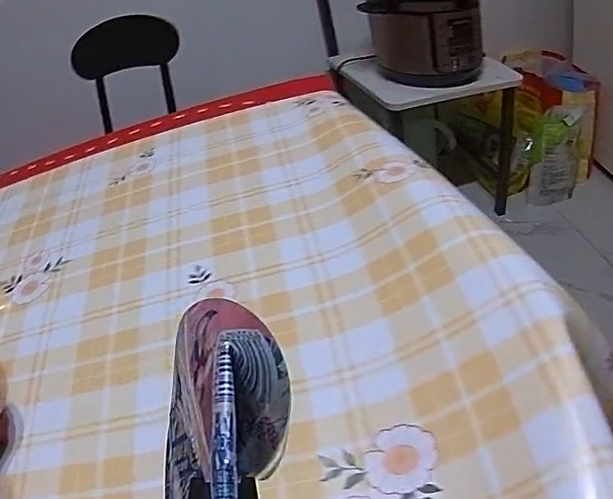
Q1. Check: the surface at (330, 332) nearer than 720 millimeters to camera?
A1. yes

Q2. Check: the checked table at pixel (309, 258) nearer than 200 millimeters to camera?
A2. no

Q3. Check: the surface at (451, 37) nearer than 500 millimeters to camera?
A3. no

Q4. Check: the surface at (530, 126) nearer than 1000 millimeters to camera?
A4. no

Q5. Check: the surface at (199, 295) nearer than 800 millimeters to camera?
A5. yes

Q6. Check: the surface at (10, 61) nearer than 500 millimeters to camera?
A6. no

